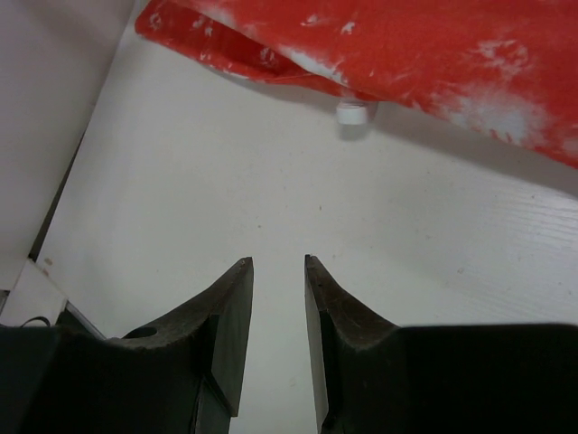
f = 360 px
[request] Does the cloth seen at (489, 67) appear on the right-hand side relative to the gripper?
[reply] yes
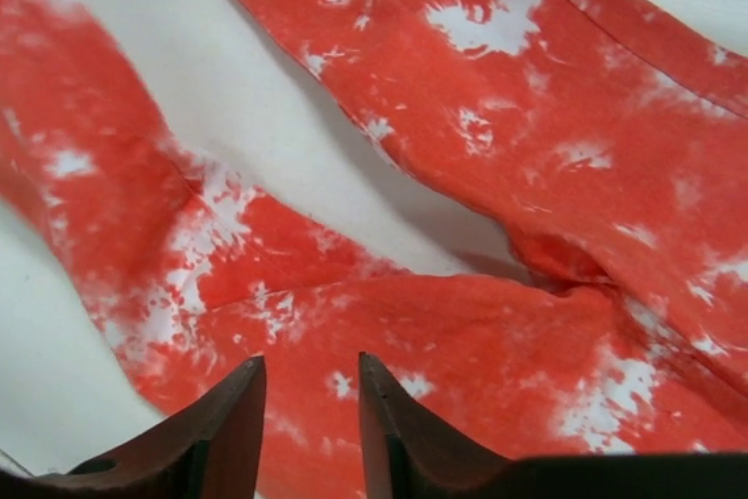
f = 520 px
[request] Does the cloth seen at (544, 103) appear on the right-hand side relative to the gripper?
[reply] yes
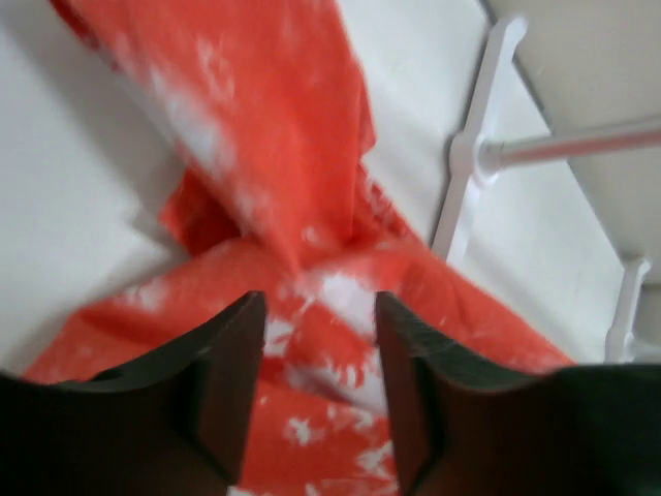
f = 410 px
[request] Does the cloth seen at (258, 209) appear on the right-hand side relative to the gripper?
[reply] no
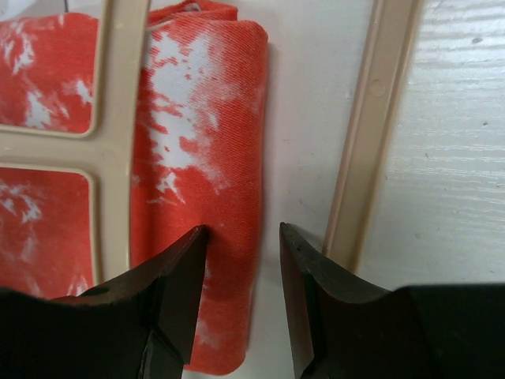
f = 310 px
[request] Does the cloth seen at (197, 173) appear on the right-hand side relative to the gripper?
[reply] no
